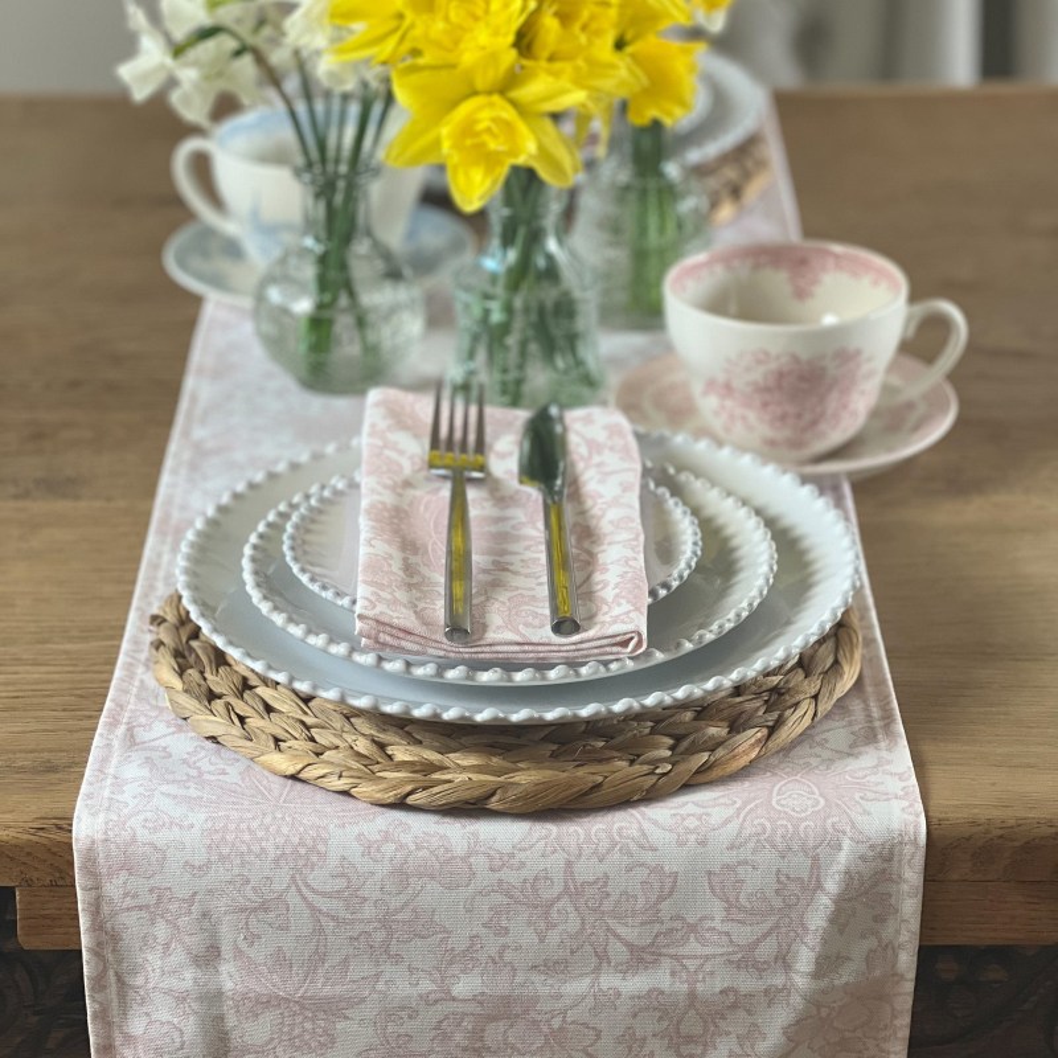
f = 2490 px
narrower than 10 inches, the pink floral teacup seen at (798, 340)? yes
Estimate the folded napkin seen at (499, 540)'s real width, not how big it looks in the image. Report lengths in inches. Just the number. 5.2
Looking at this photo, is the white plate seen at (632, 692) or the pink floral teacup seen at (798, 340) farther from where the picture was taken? pink floral teacup
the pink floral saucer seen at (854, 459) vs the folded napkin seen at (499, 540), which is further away pink floral saucer
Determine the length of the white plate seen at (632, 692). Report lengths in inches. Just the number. 11.9
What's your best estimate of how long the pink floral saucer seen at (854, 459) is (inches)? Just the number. 7.4
